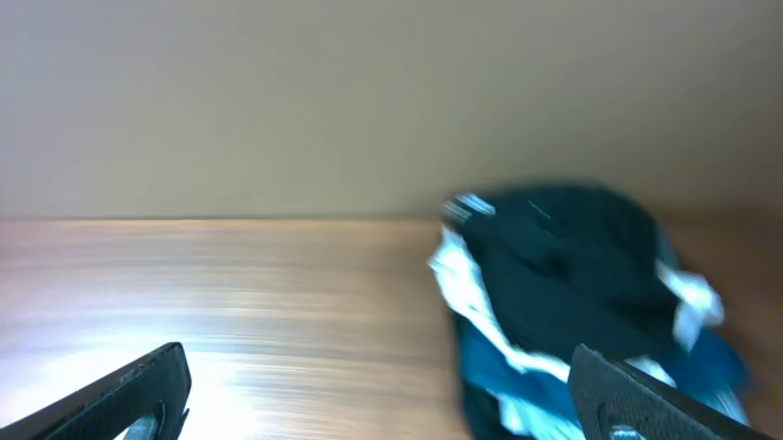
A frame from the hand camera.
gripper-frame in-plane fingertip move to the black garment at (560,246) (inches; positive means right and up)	+6.7, -4.5
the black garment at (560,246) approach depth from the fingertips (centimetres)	27.4
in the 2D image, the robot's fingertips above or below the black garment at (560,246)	below
